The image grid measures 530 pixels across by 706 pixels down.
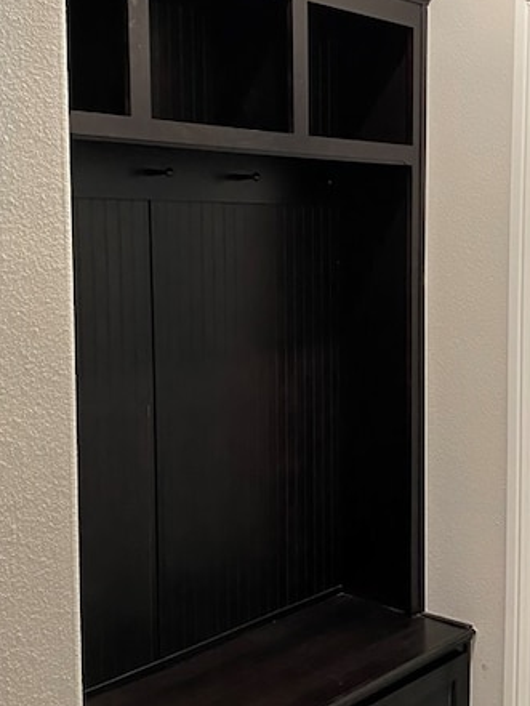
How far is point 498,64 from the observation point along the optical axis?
272 centimetres

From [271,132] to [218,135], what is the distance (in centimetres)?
22

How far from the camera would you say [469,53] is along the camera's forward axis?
9.11 feet

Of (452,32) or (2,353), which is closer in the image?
(2,353)

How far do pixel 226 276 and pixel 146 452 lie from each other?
507 mm

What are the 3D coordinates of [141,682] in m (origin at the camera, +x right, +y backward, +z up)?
(-0.30, -2.62, -0.82)

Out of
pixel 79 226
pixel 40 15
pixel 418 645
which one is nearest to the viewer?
pixel 40 15

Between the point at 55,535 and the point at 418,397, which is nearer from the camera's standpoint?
the point at 55,535

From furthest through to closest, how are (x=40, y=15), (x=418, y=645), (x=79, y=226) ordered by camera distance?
(x=418, y=645)
(x=79, y=226)
(x=40, y=15)

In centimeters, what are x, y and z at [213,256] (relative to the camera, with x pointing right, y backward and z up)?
(-13, -269, 25)

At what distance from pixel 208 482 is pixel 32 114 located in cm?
163

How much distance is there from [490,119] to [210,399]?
107cm

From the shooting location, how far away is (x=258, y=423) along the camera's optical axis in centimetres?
287

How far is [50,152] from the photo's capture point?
4.16ft

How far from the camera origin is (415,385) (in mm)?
2947

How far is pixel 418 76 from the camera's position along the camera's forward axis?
112 inches

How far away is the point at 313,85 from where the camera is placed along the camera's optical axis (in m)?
2.90

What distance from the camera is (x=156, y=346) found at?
2.59m

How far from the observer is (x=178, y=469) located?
8.77 ft

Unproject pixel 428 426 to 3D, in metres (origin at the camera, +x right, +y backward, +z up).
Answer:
(0.48, -2.99, -0.21)

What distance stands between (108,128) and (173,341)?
0.67 meters

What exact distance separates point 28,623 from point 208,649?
62.2 inches
